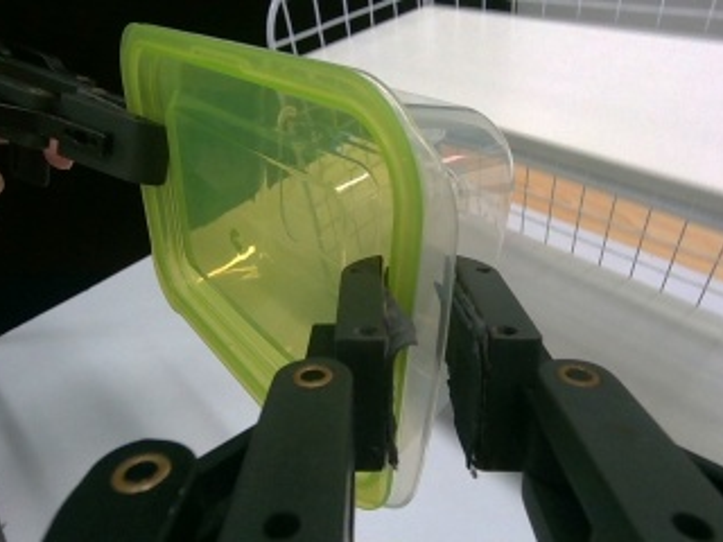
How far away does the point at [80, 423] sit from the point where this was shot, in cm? 38.4cm
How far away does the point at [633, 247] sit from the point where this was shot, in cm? 41.8cm
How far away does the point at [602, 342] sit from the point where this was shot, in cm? 35.0cm
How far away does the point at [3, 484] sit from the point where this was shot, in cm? 35.4cm
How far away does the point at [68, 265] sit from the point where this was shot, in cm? 97.0cm
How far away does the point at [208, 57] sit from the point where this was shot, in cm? 13.3cm
